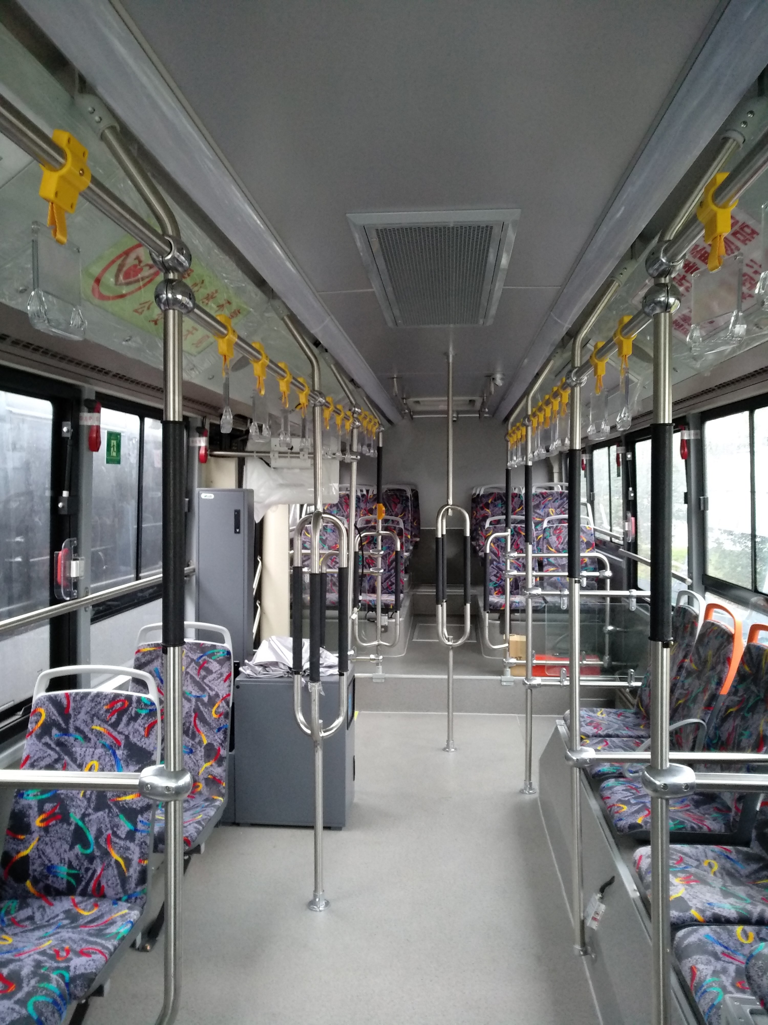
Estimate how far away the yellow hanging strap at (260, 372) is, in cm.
171.5
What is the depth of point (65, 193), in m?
0.824
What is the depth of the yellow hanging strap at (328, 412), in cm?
272.0
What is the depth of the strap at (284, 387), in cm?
199.0
